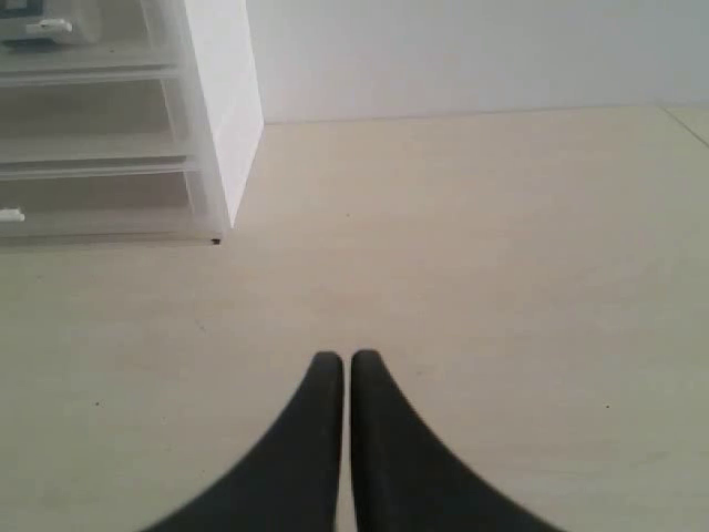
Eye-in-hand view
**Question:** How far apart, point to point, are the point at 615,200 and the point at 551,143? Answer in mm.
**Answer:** 129 mm

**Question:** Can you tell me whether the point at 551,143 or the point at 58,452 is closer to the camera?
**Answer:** the point at 58,452

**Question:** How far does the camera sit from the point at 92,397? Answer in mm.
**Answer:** 330 mm

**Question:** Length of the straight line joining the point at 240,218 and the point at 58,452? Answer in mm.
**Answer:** 246 mm

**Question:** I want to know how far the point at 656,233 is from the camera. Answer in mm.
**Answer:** 454 mm

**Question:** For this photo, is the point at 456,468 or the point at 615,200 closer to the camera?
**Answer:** the point at 456,468

